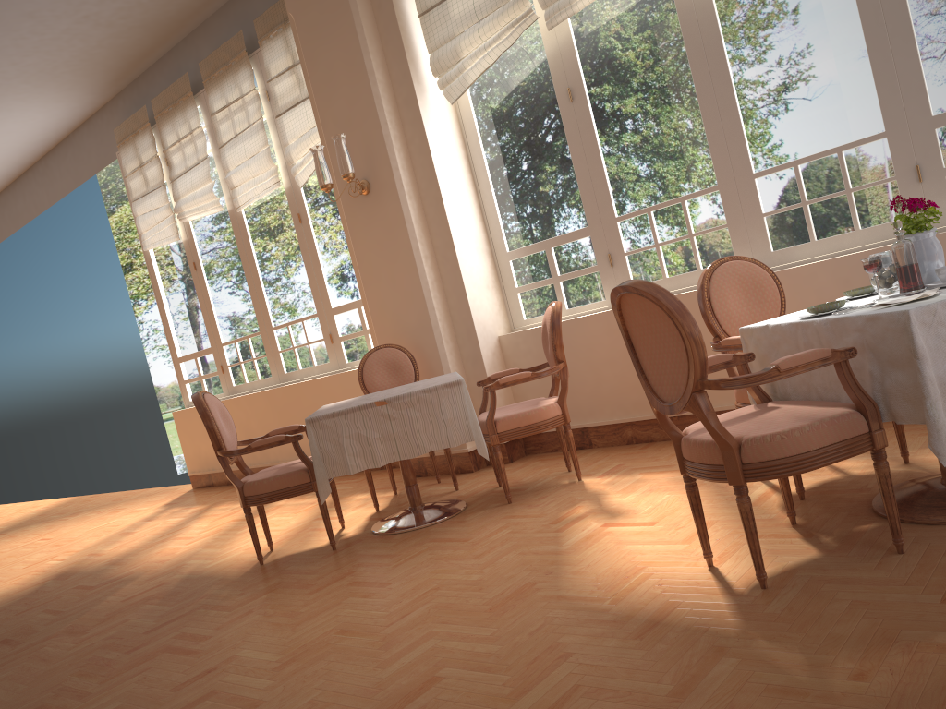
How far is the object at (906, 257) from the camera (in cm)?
248.6
